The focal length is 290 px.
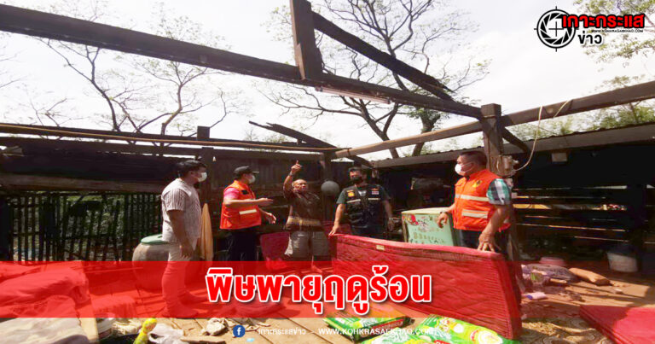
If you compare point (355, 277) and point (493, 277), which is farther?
point (355, 277)

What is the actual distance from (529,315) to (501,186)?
1700mm

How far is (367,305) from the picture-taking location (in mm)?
3271

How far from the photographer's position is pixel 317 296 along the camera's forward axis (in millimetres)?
4152

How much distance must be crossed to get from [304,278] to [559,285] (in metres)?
4.04

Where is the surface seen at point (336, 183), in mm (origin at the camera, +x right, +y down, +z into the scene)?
(239, 295, 7766)

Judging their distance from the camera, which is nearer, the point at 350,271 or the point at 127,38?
the point at 127,38

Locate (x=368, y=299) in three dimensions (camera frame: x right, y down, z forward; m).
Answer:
(0.47, 1.48, 3.39)

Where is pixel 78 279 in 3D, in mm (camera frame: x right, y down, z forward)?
(-2104, 906, 2459)

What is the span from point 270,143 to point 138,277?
3300mm

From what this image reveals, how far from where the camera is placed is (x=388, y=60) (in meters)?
4.07

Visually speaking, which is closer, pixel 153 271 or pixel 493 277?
pixel 493 277

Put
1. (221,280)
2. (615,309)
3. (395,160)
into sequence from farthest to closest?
1. (395,160)
2. (221,280)
3. (615,309)

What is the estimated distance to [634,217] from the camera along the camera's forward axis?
602cm

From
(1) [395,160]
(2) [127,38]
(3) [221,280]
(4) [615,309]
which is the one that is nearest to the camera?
(2) [127,38]

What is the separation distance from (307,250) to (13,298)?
3.85 meters

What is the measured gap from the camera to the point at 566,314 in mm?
3418

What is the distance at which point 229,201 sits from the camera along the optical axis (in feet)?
13.3

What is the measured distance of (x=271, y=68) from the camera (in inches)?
114

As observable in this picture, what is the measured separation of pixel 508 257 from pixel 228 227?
386 centimetres

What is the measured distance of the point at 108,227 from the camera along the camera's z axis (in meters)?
6.63

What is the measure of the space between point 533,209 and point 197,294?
855 centimetres

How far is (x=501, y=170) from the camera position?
4000mm
